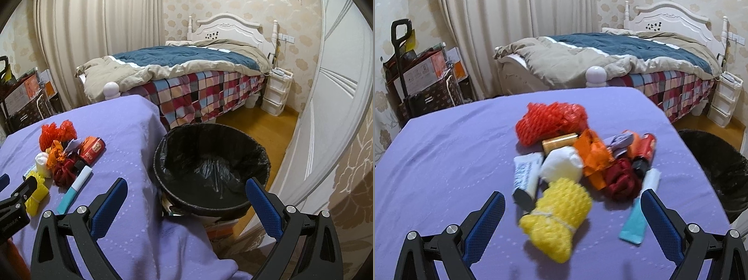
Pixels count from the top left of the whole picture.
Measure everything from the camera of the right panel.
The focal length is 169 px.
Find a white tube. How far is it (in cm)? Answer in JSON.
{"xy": [526, 175], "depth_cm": 17.6}
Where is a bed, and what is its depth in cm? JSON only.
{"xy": [625, 60], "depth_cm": 49.5}
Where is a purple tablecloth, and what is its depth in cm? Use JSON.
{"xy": [441, 160], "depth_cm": 24.2}
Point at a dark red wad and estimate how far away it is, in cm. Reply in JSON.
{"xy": [621, 182], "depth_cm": 16.5}
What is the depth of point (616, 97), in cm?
36.3
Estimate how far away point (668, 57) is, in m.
0.66
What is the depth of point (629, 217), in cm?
15.6
